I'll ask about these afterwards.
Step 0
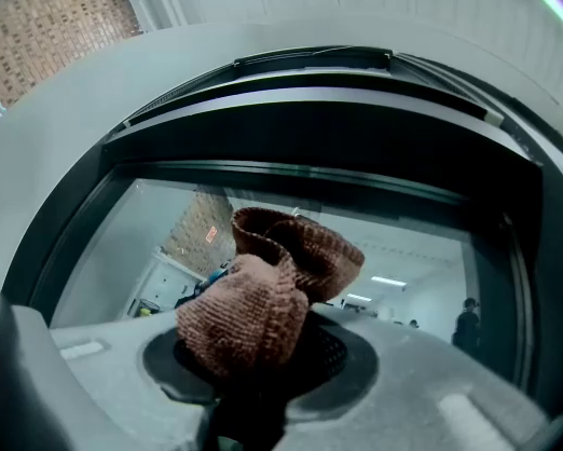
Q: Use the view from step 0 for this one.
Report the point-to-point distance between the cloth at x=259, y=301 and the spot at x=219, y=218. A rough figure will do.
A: Around 3285 mm.
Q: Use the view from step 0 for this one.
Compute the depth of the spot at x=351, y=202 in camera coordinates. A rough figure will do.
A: Around 227 mm.
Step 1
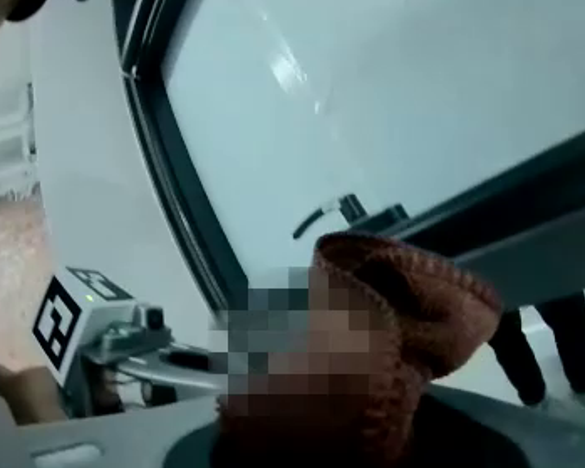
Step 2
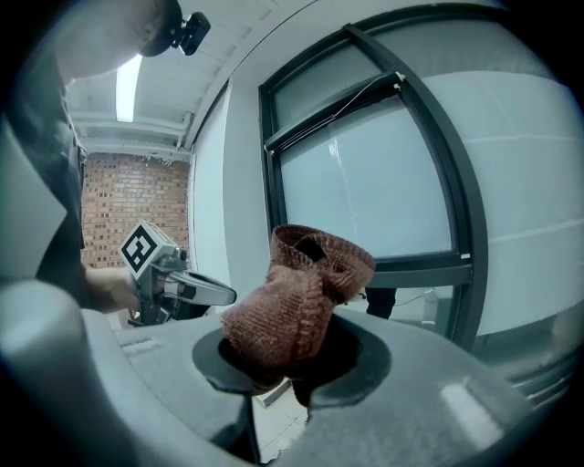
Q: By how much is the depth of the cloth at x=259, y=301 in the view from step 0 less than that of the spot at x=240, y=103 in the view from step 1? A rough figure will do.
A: 395 mm.
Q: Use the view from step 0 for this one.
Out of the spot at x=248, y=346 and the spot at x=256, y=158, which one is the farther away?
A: The spot at x=256, y=158.
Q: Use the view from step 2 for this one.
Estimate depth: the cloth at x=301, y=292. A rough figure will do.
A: Around 63 mm.
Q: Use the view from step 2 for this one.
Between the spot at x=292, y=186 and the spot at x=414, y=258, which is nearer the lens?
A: The spot at x=414, y=258.
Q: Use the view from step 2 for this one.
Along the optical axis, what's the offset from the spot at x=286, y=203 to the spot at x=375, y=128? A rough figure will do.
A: Around -356 mm.
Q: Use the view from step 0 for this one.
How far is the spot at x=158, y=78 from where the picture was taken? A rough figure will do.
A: Around 399 mm.
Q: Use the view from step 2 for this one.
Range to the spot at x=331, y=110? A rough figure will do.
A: Around 559 mm.
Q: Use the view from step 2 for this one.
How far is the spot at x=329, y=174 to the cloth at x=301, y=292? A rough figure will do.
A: Around 725 mm.
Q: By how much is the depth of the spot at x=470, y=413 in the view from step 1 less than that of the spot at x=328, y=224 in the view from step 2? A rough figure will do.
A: 632 mm.
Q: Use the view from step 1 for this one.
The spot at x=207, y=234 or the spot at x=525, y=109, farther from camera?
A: The spot at x=207, y=234.
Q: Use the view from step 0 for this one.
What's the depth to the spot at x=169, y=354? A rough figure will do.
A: Around 41 mm.
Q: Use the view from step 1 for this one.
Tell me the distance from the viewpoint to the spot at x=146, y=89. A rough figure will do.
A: Around 665 mm.
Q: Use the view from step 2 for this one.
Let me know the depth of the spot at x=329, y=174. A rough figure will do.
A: Around 677 mm.
